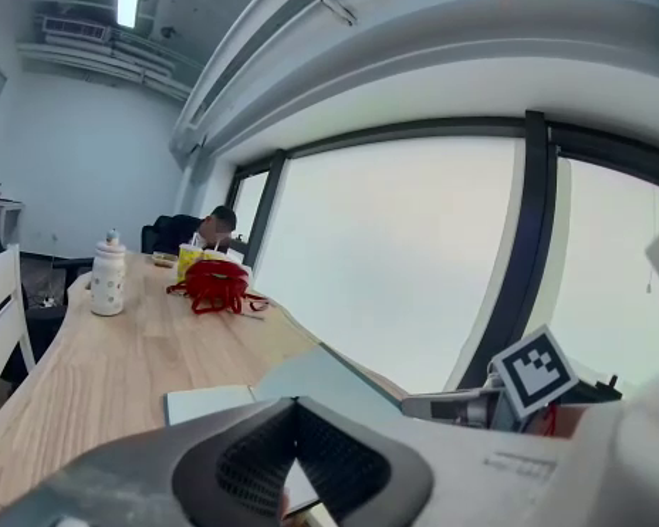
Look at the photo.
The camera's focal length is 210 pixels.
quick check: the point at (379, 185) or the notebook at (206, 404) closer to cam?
The point at (379, 185) and the notebook at (206, 404) differ in depth, and the closer of them is the notebook at (206, 404).
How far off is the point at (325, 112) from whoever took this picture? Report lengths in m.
The distance from the camera to the point at (325, 112) is 1.08m.
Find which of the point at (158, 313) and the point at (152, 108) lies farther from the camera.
When the point at (158, 313) and the point at (152, 108) are compared by camera distance, the farther is the point at (152, 108).
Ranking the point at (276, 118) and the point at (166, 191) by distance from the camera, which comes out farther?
Of the pair the point at (276, 118) and the point at (166, 191), the one farther out is the point at (166, 191).
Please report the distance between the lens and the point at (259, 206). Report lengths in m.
As far as I can tell, the point at (259, 206) is 1.68m from the camera.
